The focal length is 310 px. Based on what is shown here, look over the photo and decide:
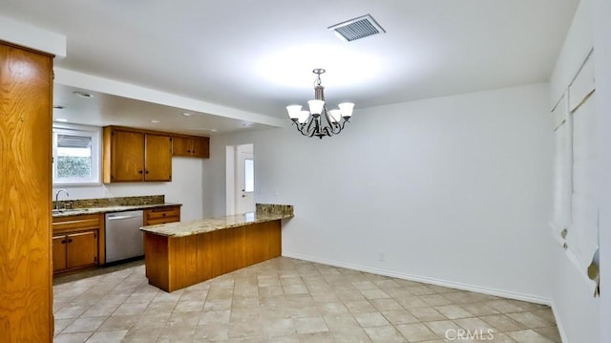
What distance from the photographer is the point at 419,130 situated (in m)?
3.88

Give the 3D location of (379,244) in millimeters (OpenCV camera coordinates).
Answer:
(1009, 990, 4184)

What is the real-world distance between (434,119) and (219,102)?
2.71m

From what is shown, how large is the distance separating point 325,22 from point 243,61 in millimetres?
886

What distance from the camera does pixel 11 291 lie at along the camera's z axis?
182 cm

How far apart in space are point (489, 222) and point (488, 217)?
0.05 m

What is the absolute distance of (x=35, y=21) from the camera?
188 cm

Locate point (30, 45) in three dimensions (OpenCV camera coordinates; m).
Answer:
(-1.74, -0.80, 1.94)

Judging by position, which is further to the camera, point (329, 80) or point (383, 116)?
point (383, 116)

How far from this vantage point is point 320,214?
15.5 feet

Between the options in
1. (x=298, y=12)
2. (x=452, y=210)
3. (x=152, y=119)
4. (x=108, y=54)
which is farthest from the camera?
(x=152, y=119)

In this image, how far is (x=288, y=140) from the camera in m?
5.03

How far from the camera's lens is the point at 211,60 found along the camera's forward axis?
2.49 metres

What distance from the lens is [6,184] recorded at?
181 cm

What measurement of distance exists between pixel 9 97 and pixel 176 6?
117cm

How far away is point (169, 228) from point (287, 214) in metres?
1.93

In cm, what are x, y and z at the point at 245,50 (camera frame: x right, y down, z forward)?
(-45, -91, 229)

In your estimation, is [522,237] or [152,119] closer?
[522,237]

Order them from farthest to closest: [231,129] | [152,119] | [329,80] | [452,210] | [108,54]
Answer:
[231,129] > [152,119] > [452,210] > [329,80] > [108,54]

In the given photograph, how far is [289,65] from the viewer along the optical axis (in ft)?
8.59

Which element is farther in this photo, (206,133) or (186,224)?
(206,133)

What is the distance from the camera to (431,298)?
3.32 m

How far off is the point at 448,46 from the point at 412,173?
1935 millimetres
